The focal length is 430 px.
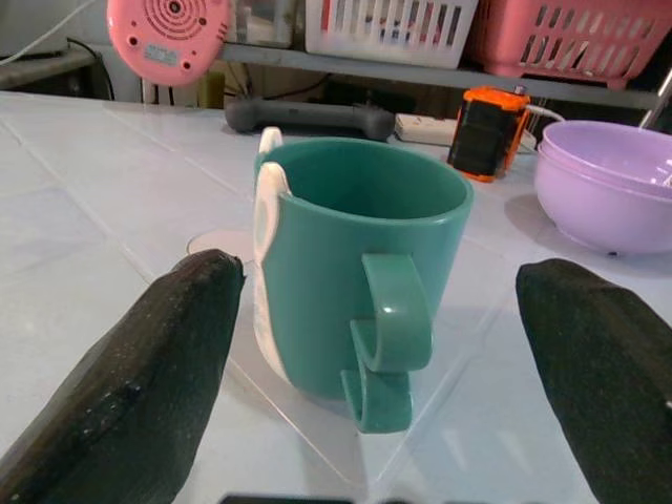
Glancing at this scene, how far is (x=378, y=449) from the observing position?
0.171 m

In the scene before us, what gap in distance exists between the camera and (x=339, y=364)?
0.156 m

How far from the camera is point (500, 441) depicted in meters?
0.181

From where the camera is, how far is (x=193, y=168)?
1.343 feet

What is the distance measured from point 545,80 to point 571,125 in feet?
0.908

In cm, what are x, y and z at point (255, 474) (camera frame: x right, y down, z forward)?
(-3.0, 8.4, 15.6)

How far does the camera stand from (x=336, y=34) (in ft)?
1.837

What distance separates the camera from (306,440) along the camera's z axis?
0.171 metres

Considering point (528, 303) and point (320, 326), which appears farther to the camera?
point (320, 326)

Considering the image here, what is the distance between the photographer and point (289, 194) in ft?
0.451

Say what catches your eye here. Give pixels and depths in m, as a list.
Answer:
- purple bowl (604, 193): 0.306 m
- mug (357, 240): 0.130 m

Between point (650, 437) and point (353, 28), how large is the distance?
58.7cm

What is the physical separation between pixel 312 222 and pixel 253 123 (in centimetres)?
40.9

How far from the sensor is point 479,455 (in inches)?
6.83

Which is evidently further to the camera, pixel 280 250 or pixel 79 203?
pixel 79 203

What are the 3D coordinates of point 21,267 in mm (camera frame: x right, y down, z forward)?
(-182, 13, 247)

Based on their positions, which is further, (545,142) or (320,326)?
(545,142)

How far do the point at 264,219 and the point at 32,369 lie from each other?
0.431 ft
